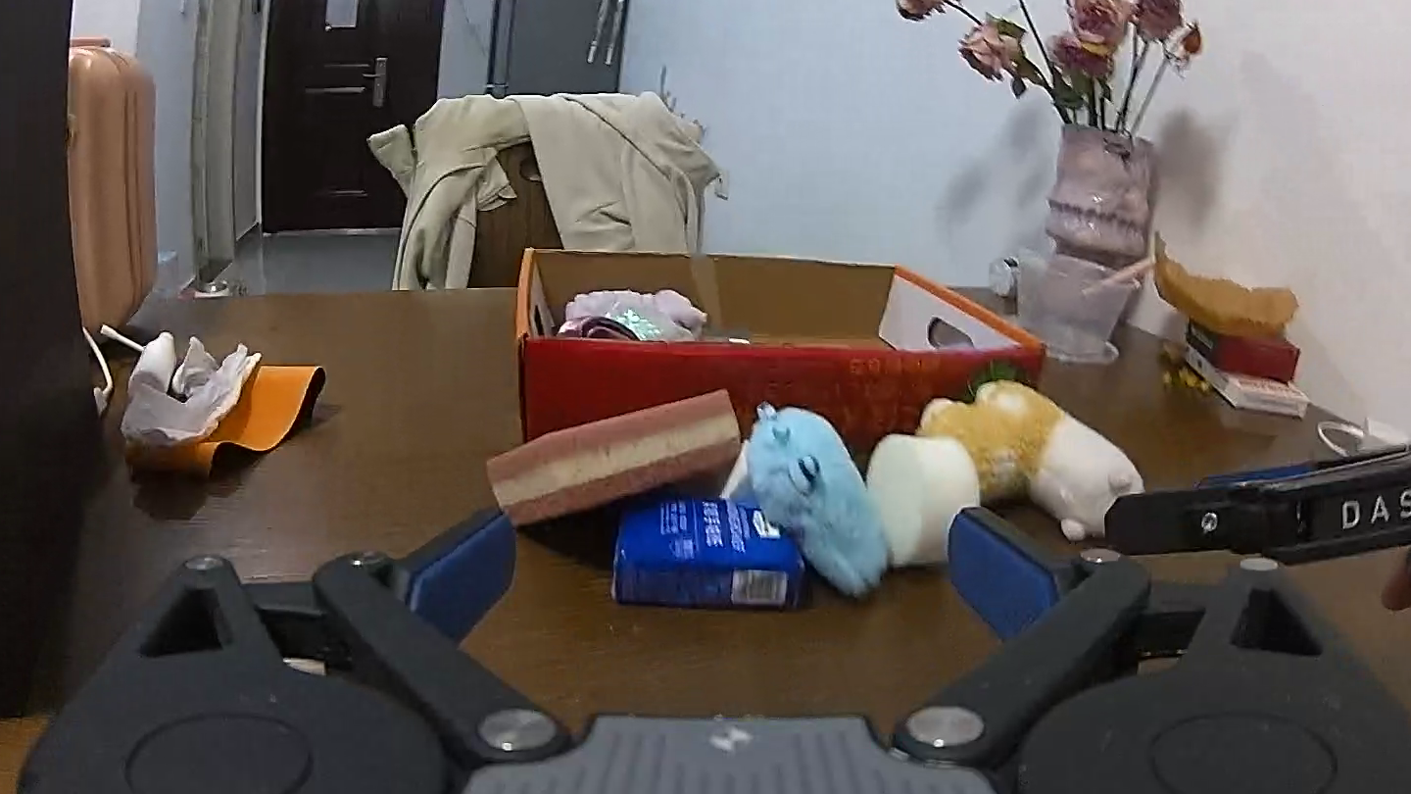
Is the plush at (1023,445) closer to the image's left edge than to its right edge?
no
If the camera turned toward the plush and badly overshot, from which edge of the view would the plush leave, left or right?
left
